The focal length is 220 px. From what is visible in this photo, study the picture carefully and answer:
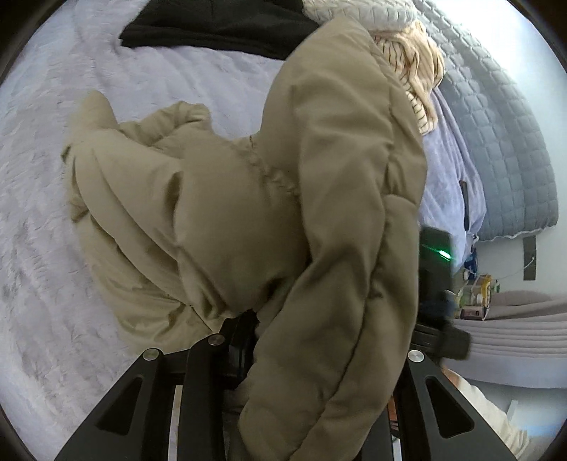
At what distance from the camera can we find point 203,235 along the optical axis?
0.107m

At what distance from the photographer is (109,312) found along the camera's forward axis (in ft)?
0.590

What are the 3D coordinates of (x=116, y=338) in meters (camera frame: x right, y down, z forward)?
(-0.198, 0.115, 0.180)

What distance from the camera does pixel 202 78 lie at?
10.91 inches

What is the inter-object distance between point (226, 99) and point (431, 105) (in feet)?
1.890

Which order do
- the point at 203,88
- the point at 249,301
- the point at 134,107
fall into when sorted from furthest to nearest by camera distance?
the point at 203,88, the point at 134,107, the point at 249,301

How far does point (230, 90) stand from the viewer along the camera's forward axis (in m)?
0.298

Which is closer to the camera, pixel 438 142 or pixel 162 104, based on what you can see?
pixel 162 104

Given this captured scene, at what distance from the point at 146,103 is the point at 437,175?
667 mm

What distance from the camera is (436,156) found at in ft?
1.556

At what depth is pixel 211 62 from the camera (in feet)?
0.945

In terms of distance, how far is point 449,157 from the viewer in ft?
1.614

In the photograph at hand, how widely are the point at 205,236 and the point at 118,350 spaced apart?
0.219 m

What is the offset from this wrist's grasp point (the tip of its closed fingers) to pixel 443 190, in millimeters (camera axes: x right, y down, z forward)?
(433, -171, 340)

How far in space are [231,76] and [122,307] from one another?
0.397 metres

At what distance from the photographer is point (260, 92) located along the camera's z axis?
0.322m

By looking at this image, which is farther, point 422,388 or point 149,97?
point 149,97

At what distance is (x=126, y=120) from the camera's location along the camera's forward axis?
0.215m

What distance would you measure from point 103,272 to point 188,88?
0.981 ft

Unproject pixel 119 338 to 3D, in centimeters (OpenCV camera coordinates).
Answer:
(-19.5, 11.5, 18.1)

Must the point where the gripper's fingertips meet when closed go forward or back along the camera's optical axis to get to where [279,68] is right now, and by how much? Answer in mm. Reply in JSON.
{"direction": "forward", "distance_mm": 219}

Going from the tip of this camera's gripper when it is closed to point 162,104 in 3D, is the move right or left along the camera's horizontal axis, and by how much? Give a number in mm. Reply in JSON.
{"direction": "left", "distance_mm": 186}

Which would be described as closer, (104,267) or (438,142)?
(104,267)

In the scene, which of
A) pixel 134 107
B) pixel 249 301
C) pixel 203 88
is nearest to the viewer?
pixel 249 301

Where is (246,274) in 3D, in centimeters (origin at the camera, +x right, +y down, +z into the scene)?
(-1.9, 1.7, 10.5)

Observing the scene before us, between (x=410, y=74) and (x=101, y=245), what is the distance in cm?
77.9

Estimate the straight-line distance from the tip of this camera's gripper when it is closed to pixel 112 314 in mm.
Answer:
211
